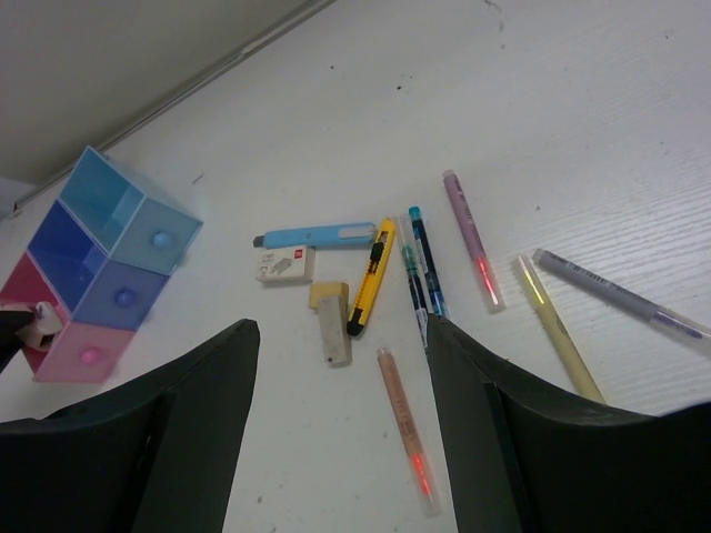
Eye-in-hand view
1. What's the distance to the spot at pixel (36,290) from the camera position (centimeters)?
About 56.1cm.
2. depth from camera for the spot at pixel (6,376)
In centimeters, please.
About 61.4cm.
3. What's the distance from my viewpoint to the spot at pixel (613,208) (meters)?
About 0.296m.
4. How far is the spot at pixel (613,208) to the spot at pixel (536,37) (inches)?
About 6.5in.
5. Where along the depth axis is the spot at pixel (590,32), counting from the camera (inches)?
About 13.3in.
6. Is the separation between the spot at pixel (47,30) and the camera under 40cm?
No.
